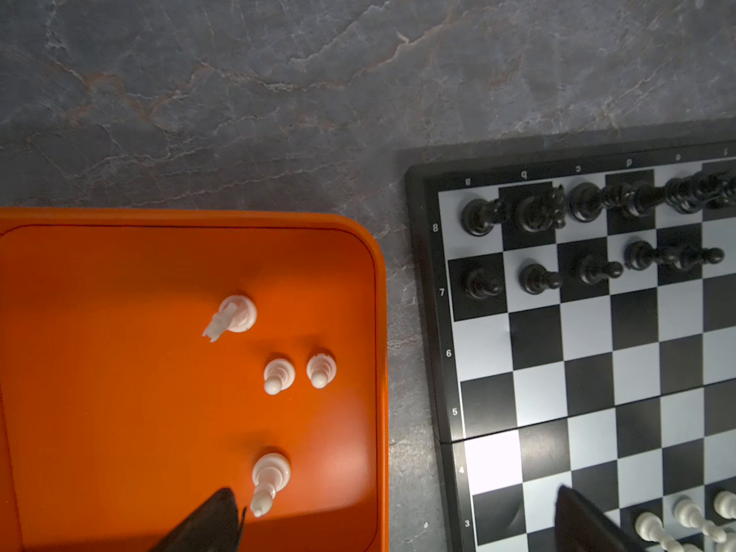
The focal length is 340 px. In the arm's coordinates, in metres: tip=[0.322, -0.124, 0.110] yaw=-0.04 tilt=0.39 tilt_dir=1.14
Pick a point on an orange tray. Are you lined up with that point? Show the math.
Orange tray: at (72, 421)
Spot straight below the gripper: (376, 428)
Error right in the image: about -0.149 m
Error up in the image: about -0.010 m, after correcting for the viewing angle (in raw pixels, the point is above the landing spot)
Image right, in the arm's axes = (cos(yaw), sin(yaw)) = (cos(-0.04), sin(-0.04)) = (0.999, -0.040)
Image up, in the arm's axes = (-sin(yaw), cos(yaw)) = (0.040, 0.999)
Move = error right * image right + error up * image up = -0.149 * (0.999, -0.040) + (-0.010) * (0.040, 0.999) = (-0.149, -0.004) m
New position = tip + move = (0.322, -0.124) + (-0.149, -0.004) = (0.173, -0.128) m
Distance to move = sqrt((-0.149)^2 + (-0.004)^2) = 0.149 m
Lined up (within 0.02 m)? 0.149 >= 0.02, so no
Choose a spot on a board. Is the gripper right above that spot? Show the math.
Board: at (653, 379)
Spot straight below the gripper: (376, 428)
Error right in the image: about 0.174 m
Error up in the image: about 0.000 m
Image right, in the arm's axes = (cos(yaw), sin(yaw)) = (cos(-0.04), sin(-0.04)) = (0.999, -0.040)
Image up, in the arm's axes = (-sin(yaw), cos(yaw)) = (0.040, 0.999)
Move = error right * image right + error up * image up = 0.174 * (0.999, -0.040) + 0.000 * (0.040, 0.999) = (0.174, -0.007) m
New position = tip + move = (0.322, -0.124) + (0.174, -0.007) = (0.496, -0.131) m
Distance to move = sqrt(0.174^2 + (-0.007)^2) = 0.174 m
Lined up (within 0.02 m)? 0.174 >= 0.02, so no
